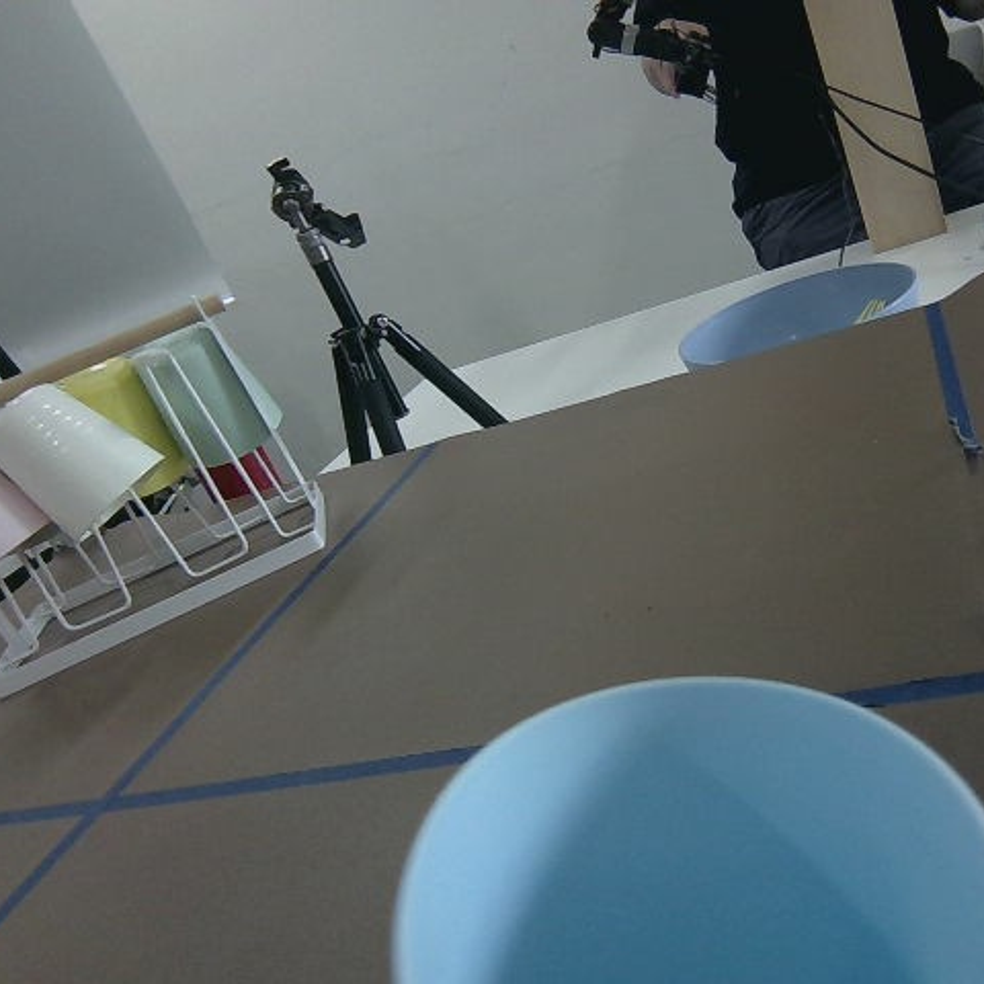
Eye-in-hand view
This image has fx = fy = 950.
the cup at (x=60, y=449) grip opening: 3.5 in
